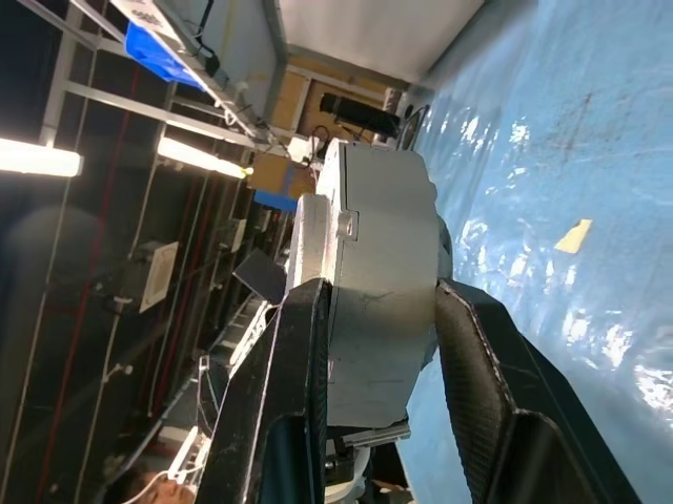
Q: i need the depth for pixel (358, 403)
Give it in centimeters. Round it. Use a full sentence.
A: Along the camera's viewing axis, pixel (358, 403) is 11 centimeters out.
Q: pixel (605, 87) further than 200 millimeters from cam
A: Yep.
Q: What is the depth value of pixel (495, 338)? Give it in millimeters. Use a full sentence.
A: The range from the camera to pixel (495, 338) is 71 millimeters.
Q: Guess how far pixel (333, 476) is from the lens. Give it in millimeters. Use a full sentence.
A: From where the picture was taken, pixel (333, 476) is about 213 millimeters away.
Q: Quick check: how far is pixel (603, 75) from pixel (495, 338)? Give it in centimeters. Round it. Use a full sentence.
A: A string stretched from pixel (603, 75) to pixel (495, 338) would measure 33 centimeters.
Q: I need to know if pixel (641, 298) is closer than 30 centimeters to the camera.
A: Yep.
